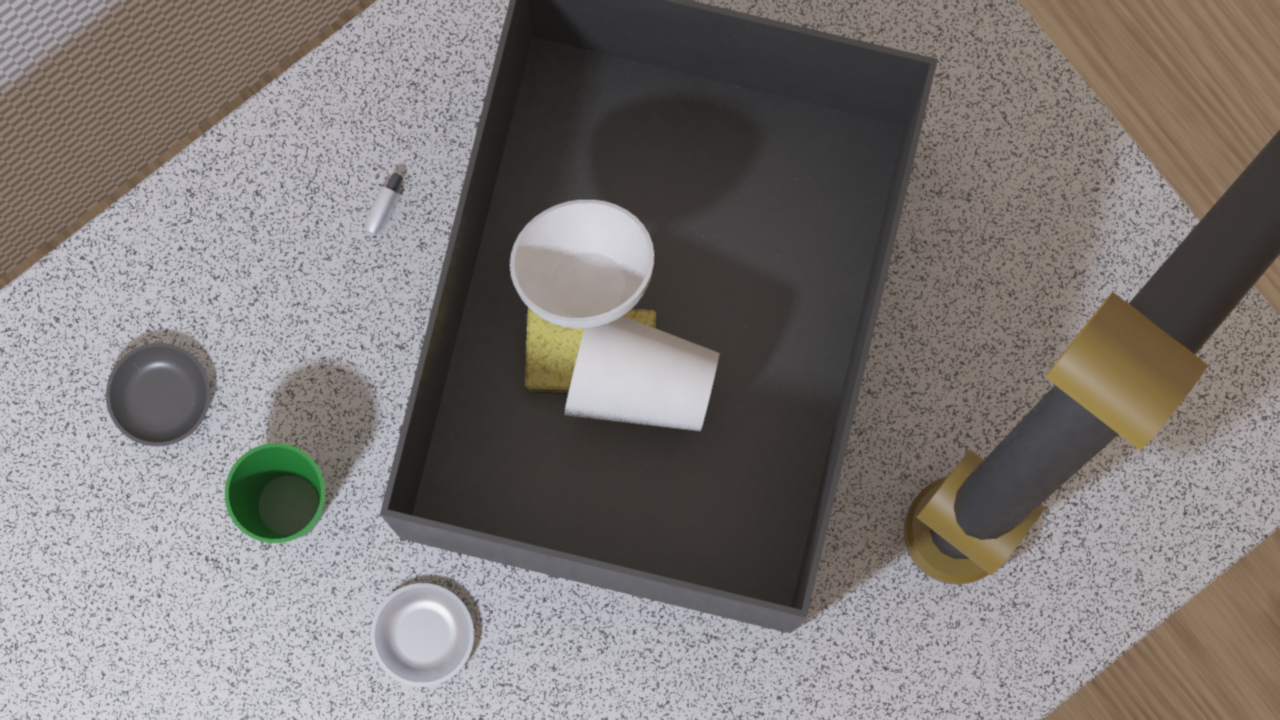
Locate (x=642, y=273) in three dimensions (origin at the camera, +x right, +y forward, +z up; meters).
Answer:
(0.002, 2.422, 0.062)

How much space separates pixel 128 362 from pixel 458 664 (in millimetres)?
336

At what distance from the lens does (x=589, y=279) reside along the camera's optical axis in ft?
8.00

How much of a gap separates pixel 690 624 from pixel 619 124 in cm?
38.3

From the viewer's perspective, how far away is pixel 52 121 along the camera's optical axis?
10.164 ft

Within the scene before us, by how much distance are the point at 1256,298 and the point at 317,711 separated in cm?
77.2

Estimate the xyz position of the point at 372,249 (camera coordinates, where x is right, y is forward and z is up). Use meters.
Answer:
(-0.203, 2.538, 0.084)

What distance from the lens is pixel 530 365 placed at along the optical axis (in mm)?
2494

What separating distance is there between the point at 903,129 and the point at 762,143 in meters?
0.11

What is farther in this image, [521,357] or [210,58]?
[210,58]

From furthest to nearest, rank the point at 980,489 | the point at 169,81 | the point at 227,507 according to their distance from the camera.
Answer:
the point at 169,81
the point at 227,507
the point at 980,489

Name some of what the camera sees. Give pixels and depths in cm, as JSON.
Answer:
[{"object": "bowl", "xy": [422, 635], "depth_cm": 249.6}, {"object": "plug", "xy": [383, 205], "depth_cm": 252.6}]

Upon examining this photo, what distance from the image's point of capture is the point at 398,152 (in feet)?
8.36

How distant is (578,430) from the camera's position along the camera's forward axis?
2518 millimetres

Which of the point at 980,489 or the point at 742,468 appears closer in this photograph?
the point at 980,489

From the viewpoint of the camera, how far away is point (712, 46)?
2.44 metres

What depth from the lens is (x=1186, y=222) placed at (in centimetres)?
254.4

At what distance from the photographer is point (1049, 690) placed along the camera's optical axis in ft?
8.19
